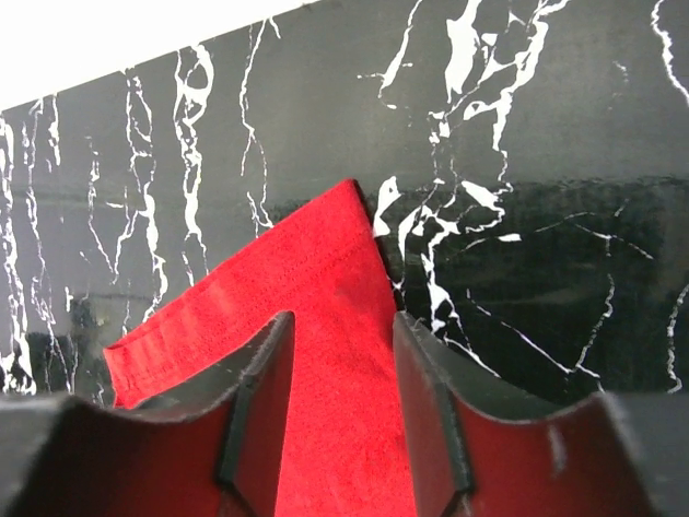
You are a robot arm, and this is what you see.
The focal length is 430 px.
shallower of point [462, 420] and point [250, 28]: Point [462, 420].
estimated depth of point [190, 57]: 20 cm.
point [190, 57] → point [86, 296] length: 16 cm.
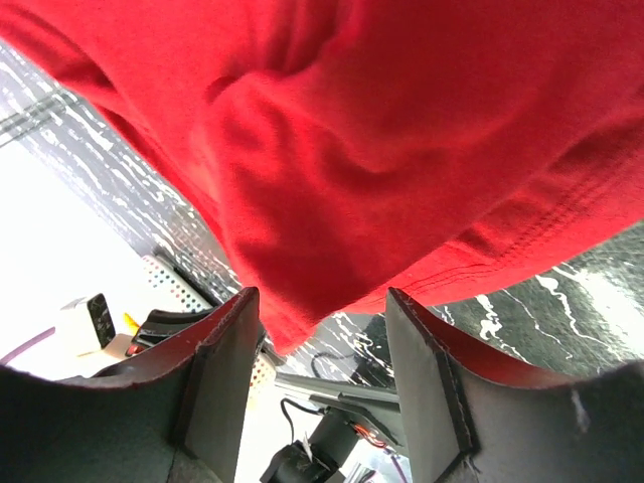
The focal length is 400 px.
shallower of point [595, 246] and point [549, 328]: Point [595, 246].
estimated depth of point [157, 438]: 6 cm.
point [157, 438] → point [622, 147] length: 13 cm.
